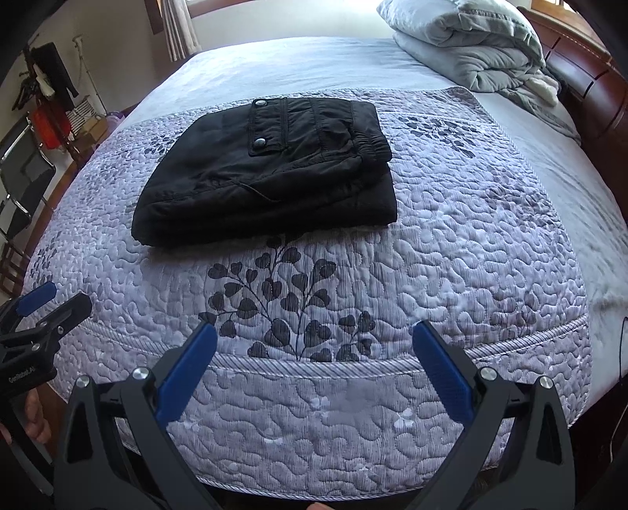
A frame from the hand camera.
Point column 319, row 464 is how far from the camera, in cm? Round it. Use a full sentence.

Point column 319, row 464 lies at roughly 17 centimeters from the camera.

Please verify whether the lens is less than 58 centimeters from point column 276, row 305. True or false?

True.

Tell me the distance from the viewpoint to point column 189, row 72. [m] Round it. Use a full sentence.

From where the picture was taken, point column 189, row 72 is about 0.80 meters away.

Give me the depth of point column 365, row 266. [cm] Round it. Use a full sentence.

The camera is separated from point column 365, row 266 by 27 centimeters.

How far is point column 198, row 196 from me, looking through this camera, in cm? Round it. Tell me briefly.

Point column 198, row 196 sits 24 centimeters from the camera.

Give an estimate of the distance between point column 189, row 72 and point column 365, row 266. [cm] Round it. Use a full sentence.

The direct distance between point column 189, row 72 and point column 365, row 266 works out to 126 centimeters.

